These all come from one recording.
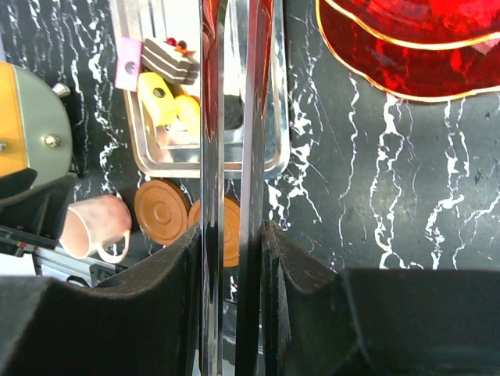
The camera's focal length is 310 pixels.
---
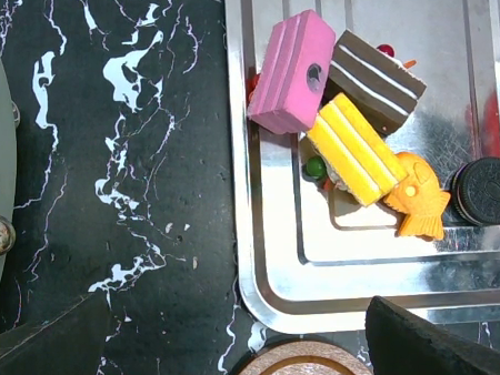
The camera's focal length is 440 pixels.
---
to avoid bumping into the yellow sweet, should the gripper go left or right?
left
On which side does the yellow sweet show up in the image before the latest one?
left
